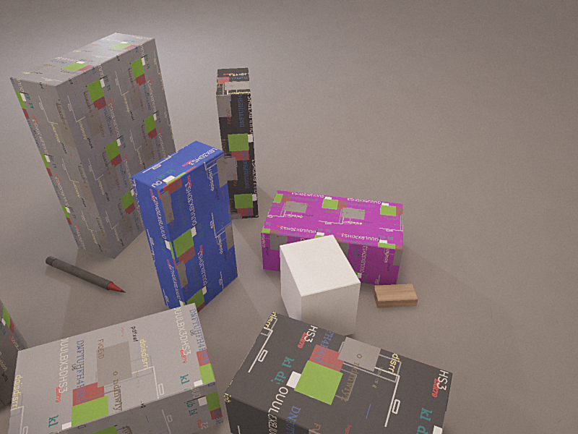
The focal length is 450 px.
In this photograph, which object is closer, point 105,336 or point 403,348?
point 105,336

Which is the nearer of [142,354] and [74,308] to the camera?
[142,354]

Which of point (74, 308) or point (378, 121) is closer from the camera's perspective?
point (74, 308)

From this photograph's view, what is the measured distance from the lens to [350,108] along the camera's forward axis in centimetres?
92.4

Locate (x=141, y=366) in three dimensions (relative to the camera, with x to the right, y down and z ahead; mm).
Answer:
(-124, 125, 373)

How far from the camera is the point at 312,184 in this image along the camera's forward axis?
2.315ft

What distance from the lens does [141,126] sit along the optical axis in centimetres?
56.4

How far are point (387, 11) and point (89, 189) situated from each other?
1347 millimetres

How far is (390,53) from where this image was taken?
46.84 inches

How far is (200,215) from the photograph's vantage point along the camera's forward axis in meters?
0.444

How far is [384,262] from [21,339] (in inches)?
14.99

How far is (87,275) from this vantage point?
0.537 metres

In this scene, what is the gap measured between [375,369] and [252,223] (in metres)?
0.309

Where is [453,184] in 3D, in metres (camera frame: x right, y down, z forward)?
(0.259, -0.052, 0.702)

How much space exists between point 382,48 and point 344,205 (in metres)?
0.824

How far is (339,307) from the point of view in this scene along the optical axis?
445mm

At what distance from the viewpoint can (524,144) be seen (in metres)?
0.799
